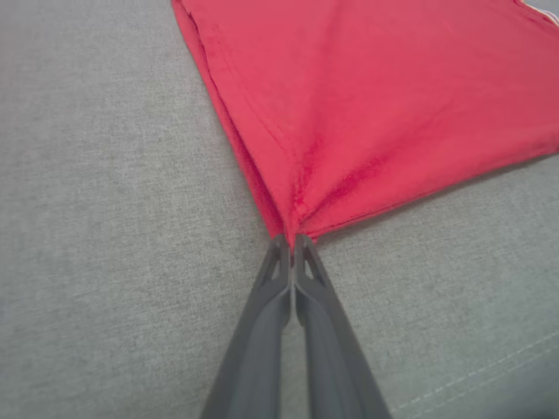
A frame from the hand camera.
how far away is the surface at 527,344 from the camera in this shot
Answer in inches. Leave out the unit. 4.7
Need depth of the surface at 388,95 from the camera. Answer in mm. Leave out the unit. 178
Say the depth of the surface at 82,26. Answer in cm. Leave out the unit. 20.6
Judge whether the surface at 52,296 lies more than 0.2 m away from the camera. No.
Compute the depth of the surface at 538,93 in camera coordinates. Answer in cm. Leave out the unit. 19.9
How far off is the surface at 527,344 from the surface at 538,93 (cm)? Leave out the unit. 19.0
